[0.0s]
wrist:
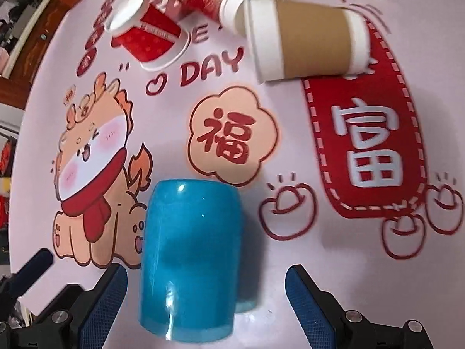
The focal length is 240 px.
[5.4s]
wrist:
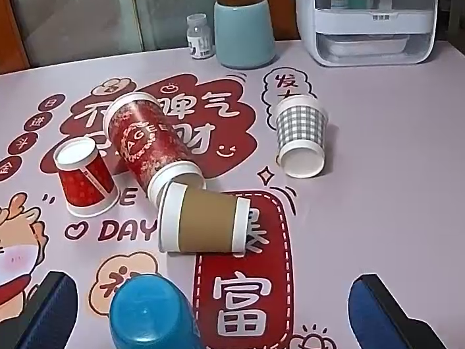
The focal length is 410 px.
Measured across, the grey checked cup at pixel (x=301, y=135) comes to 6.0 cm.
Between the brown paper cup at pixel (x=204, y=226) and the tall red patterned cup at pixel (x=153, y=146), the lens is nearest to the brown paper cup.
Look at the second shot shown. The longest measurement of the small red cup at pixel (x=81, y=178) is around 9.7 cm.
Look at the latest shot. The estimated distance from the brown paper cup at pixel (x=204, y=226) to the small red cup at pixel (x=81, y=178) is 16.6 cm.
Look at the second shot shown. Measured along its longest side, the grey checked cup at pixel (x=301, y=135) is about 10.7 cm.
